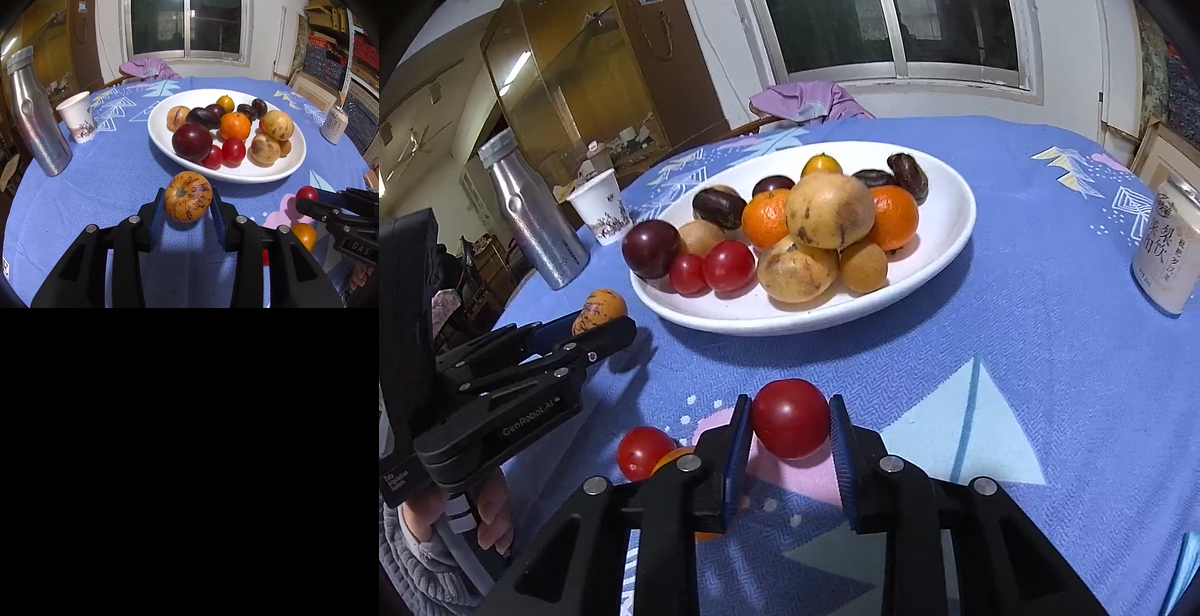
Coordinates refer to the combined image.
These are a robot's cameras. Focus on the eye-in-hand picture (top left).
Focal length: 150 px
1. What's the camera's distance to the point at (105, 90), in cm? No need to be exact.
Maybe 44 centimetres.
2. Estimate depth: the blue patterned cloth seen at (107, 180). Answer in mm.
173 millimetres or so.
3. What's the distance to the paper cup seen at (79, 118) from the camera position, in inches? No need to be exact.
Around 8 inches.
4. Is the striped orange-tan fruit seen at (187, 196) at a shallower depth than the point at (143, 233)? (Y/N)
N.
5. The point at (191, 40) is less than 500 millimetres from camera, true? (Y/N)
N.
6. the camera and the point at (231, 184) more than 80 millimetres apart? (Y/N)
Y.
